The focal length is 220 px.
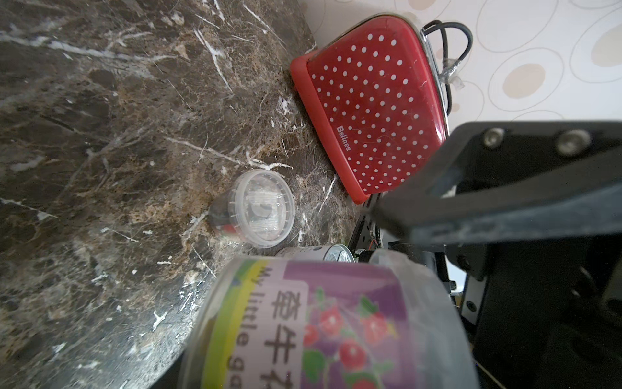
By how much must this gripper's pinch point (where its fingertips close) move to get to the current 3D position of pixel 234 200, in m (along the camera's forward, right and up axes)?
(0.089, -0.062, 0.046)

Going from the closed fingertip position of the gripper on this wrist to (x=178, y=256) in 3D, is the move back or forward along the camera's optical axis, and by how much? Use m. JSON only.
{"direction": "forward", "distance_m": 0.101}

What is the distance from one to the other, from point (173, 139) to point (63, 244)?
11.0 centimetres

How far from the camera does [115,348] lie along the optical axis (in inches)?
6.09

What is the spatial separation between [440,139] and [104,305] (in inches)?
16.04

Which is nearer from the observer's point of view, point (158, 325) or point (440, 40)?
point (158, 325)

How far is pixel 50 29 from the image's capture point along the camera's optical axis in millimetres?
158

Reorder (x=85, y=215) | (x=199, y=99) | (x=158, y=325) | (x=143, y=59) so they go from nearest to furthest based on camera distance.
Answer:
1. (x=85, y=215)
2. (x=158, y=325)
3. (x=143, y=59)
4. (x=199, y=99)

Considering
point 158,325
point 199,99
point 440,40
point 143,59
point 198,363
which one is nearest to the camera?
point 198,363

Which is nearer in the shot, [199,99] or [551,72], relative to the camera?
[199,99]

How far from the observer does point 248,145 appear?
0.279 metres

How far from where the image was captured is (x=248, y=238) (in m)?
0.186

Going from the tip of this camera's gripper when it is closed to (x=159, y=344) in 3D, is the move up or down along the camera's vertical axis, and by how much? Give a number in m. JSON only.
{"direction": "down", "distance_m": 0.062}

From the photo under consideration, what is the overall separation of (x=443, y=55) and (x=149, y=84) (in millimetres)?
445

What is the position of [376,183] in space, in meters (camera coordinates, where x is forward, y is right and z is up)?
(0.401, 0.126, 0.018)

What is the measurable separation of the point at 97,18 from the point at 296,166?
24.7 centimetres

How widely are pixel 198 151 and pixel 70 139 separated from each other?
91 millimetres

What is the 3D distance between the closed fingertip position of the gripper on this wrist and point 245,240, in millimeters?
108

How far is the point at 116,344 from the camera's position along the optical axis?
156mm

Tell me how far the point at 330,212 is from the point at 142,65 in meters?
0.311

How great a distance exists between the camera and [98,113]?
0.171m

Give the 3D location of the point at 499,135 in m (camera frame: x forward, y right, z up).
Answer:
(0.085, 0.075, 0.022)

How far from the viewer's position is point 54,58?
0.157m

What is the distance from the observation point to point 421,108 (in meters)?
0.307

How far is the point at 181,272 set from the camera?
196 mm

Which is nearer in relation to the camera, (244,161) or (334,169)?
(244,161)

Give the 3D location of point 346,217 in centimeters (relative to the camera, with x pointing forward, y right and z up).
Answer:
(43.5, 7.6, -4.3)
